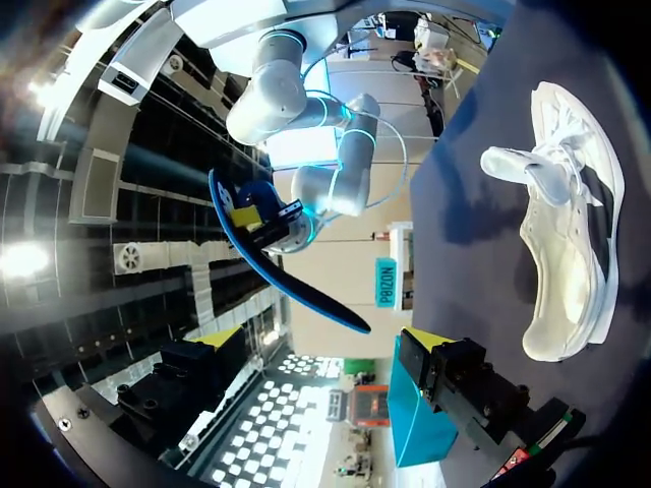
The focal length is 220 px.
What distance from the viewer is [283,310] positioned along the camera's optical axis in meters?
7.222

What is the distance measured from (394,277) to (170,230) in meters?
4.526

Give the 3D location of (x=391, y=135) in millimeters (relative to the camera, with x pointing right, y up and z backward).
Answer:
(724, 1218, -2001)

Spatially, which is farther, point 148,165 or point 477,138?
point 148,165

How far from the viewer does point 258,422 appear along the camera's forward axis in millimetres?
4743

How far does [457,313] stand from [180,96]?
20.278 feet

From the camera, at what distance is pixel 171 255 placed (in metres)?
3.776

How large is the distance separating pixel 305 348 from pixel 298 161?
7.591 feet

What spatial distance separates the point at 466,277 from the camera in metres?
0.442

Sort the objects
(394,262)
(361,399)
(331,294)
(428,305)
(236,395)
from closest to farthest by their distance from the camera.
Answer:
(428,305), (394,262), (331,294), (361,399), (236,395)

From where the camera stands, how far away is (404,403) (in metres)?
0.623

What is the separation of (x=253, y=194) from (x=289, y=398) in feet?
22.981

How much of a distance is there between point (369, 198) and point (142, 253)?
4.165 meters

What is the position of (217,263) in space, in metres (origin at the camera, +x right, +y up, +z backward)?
(-2.736, -0.379, -5.049)

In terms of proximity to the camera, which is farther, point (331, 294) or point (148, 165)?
point (148, 165)

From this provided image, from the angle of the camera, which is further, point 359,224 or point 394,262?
point 359,224

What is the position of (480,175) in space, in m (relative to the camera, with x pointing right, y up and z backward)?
(0.331, 0.155, -0.345)

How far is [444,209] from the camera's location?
57.9 cm

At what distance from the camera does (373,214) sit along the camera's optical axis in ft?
7.096

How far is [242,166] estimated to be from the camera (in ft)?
19.310

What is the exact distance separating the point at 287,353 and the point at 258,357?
1.015 m

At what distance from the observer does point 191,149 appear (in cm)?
406.1

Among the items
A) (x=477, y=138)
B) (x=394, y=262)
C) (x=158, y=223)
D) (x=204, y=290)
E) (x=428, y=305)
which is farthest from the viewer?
(x=204, y=290)
